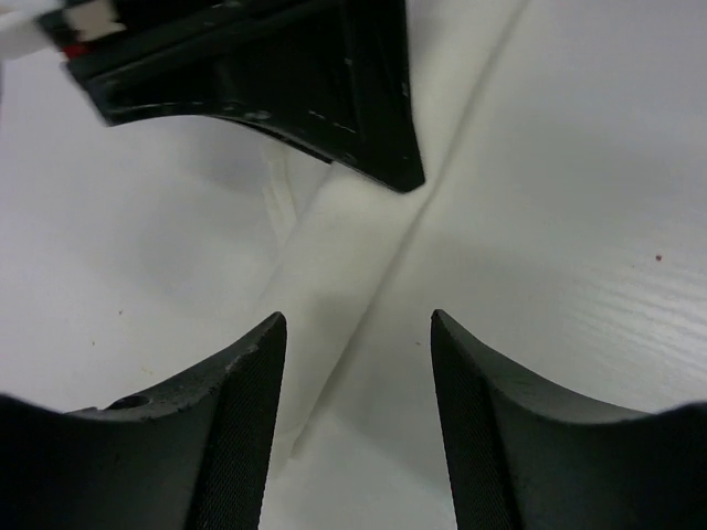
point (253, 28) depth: 119 mm
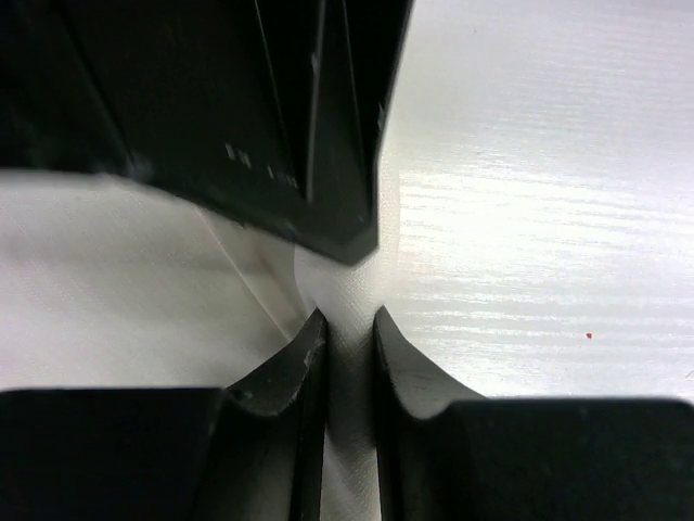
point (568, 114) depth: 156 mm
